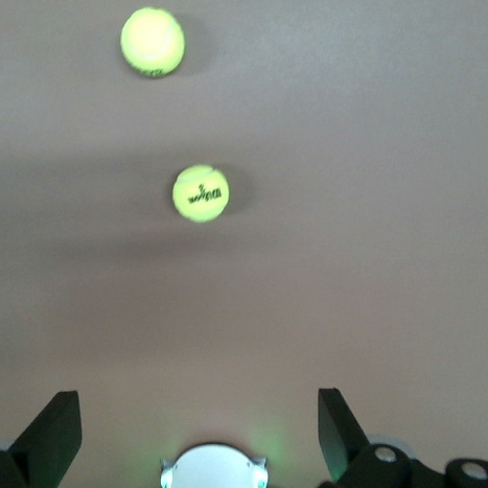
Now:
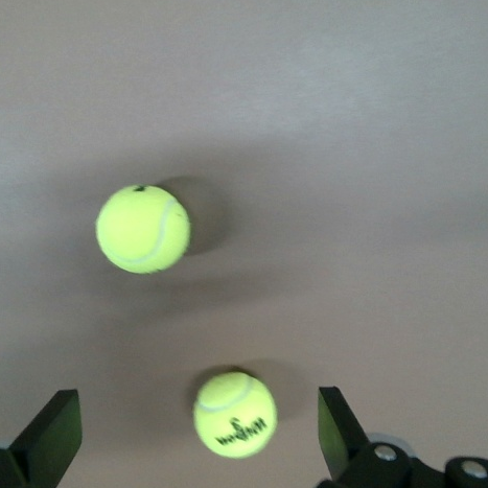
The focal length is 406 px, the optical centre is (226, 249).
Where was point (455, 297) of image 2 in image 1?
[360, 127]
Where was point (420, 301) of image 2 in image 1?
[337, 128]
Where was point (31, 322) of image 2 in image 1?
[58, 117]
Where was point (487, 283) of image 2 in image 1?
[382, 120]
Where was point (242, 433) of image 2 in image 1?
[206, 195]
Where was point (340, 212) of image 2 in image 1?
[289, 54]
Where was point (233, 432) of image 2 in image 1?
[200, 193]
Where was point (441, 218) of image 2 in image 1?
[356, 67]
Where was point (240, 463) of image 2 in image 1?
[200, 245]
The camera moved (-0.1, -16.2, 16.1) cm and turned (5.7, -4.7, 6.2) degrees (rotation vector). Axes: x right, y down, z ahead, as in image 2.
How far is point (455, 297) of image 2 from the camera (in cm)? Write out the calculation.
In image 1: (360, 127)
Lens distortion: small
Without the rotation = (360, 127) rotated by (-5.7, 4.7, -6.2) degrees = (382, 152)
Parallax in y = 152 - 297 = -145 px
Pixels from centre = 152 - 249 = -97 px
Depth = (focal length * move down - pixels from centre * move ahead) / parallax = (406 * (-16.2) - (-97) * 16.1) / (-145) = (-6577.2 - (-1561.7)) / (-145) = -5015.5 / (-145) = 34.6 cm
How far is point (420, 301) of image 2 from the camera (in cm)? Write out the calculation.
In image 1: (337, 128)
Lens distortion: small
Without the rotation = (337, 128) rotated by (-5.7, 4.7, -6.2) degrees = (359, 155)
Parallax in y = 155 - 301 = -146 px
Pixels from centre = 155 - 249 = -94 px
Depth = (focal length * move down - pixels from centre * move ahead) / parallax = (406 * (-16.2) - (-94) * 16.1) / (-146) = (-6577.2 - (-1513.4)) / (-146) = -5063.8 / (-146) = 34.7 cm
